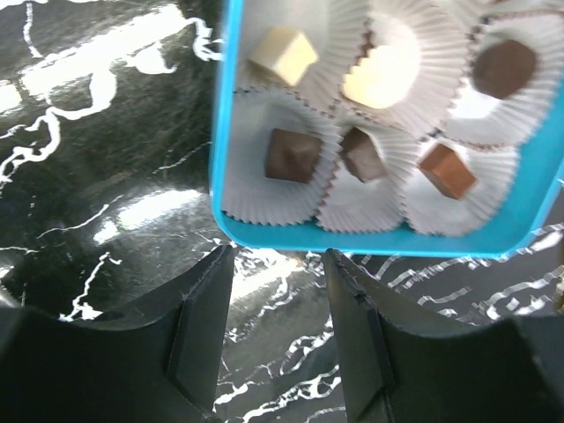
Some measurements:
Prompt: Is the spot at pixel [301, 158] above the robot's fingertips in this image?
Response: Yes.

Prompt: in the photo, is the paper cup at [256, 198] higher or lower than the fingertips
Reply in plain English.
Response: The paper cup at [256, 198] is higher in the photo.

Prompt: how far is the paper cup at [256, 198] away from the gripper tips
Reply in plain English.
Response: Approximately 2.2 inches.

